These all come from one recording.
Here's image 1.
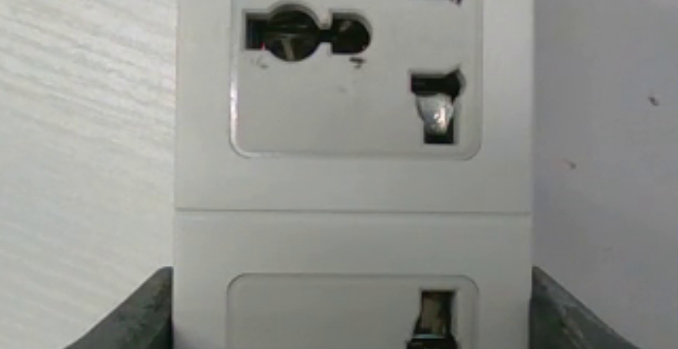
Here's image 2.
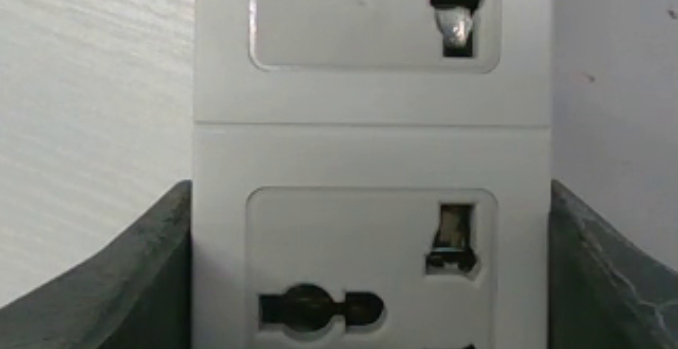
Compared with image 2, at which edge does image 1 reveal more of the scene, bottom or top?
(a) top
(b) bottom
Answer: (a) top
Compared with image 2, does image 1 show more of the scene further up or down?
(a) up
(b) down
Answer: (a) up
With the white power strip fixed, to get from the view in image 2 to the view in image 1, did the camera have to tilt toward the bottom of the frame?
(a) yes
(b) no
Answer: (b) no
